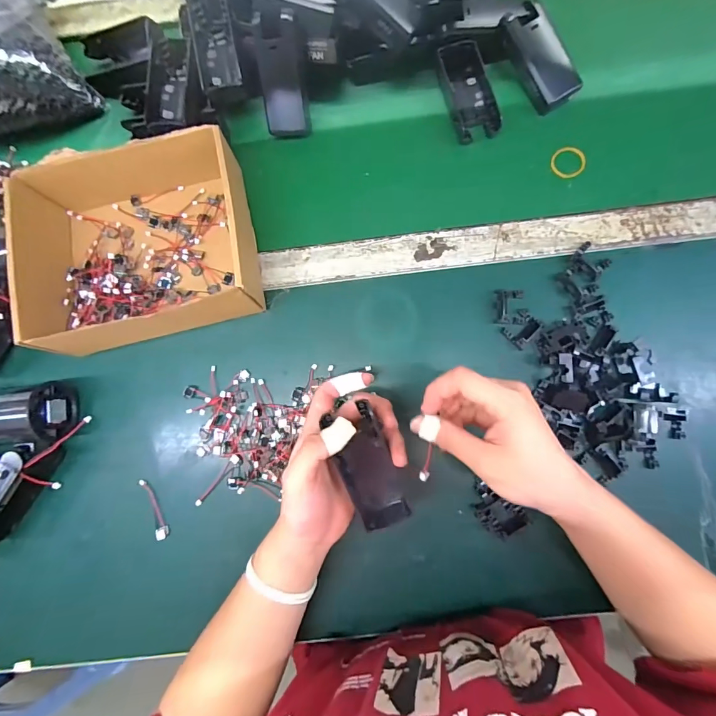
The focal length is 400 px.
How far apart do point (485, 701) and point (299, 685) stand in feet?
0.494

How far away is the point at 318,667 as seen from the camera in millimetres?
347

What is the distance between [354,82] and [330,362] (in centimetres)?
32.7

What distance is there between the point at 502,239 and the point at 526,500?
0.867 ft

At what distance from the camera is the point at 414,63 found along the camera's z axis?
437 mm

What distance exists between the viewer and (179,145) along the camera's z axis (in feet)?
1.282

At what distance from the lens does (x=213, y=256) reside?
429 millimetres

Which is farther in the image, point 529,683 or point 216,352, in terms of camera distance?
point 216,352

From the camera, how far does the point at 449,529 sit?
39.4 cm

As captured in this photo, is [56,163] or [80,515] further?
[80,515]

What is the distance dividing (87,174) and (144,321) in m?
0.192

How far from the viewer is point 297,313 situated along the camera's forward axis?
42.1cm

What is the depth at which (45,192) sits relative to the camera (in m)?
0.414

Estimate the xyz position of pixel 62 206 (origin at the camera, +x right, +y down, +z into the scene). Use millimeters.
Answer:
(-320, -167, 435)

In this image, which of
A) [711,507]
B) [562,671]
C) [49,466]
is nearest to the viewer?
[562,671]

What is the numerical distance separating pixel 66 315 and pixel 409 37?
17.68 inches

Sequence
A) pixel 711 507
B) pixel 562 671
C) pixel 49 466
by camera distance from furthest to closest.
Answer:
pixel 49 466 → pixel 711 507 → pixel 562 671

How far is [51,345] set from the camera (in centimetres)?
38.7

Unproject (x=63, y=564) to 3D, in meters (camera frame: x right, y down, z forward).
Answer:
(-0.307, 0.213, 0.437)

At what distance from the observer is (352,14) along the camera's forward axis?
0.397 m

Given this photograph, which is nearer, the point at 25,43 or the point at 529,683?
the point at 529,683

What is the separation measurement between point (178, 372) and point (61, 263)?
16.5cm

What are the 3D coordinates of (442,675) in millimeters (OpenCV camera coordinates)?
(64, 233, 302)
